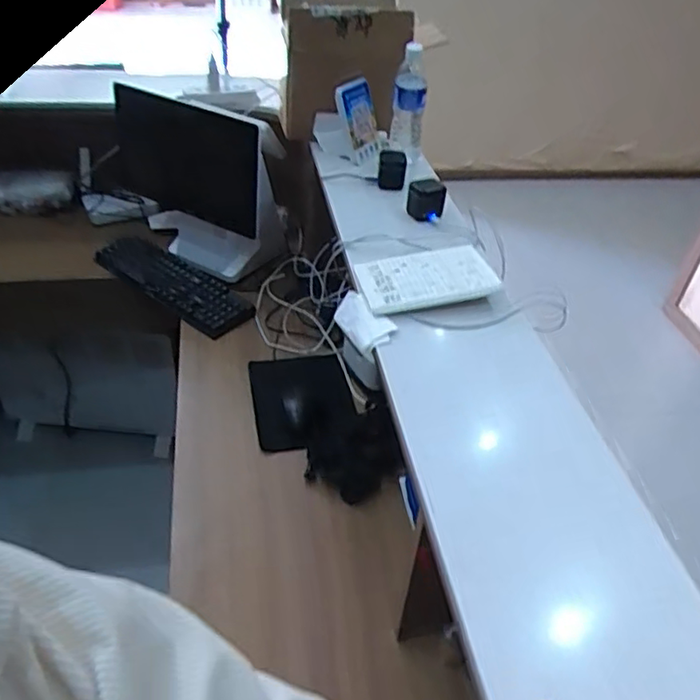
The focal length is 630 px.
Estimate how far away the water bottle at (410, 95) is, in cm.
119.1
